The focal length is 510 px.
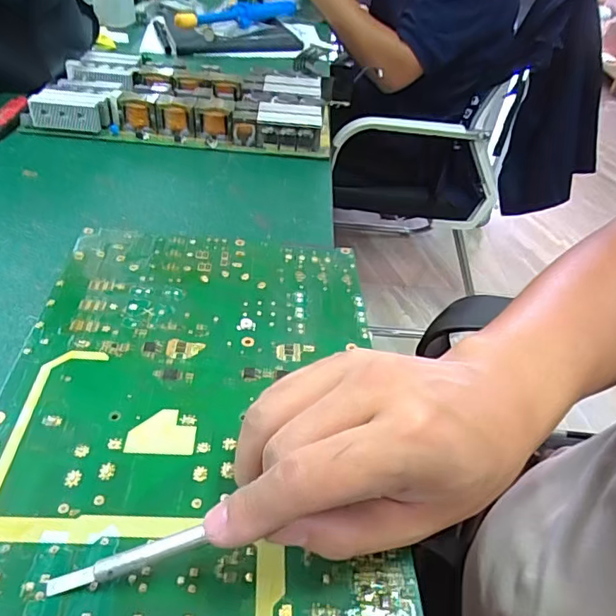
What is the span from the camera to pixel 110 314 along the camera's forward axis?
0.988 ft

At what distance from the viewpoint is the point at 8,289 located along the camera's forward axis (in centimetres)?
36.4

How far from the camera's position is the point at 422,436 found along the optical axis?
16.9cm

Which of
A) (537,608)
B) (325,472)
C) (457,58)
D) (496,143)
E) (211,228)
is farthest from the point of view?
(496,143)

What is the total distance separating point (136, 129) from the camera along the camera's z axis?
1.826 ft

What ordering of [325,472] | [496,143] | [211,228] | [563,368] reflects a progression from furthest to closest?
[496,143], [211,228], [563,368], [325,472]

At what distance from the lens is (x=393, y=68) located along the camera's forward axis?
1.033m

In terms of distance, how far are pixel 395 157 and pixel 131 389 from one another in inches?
40.61

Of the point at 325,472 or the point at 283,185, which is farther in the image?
the point at 283,185

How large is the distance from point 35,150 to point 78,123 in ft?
0.175

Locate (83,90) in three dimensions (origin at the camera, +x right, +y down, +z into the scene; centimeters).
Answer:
(-24.8, -24.1, 56.0)

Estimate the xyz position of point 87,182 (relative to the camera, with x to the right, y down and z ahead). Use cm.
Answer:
(-21.1, -12.0, 48.4)

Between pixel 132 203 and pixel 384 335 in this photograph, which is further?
pixel 384 335

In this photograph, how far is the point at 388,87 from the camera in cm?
106.9

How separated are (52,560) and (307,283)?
0.707 feet

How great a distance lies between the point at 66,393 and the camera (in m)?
0.257

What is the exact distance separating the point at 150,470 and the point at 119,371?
0.065 m

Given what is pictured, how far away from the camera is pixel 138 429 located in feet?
0.806

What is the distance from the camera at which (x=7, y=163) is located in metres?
0.495

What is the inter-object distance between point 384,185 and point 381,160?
0.063 metres

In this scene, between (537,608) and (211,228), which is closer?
(537,608)

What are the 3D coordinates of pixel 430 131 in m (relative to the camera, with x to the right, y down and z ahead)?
(0.264, -0.383, 1.128)

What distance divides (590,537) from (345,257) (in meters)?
0.233
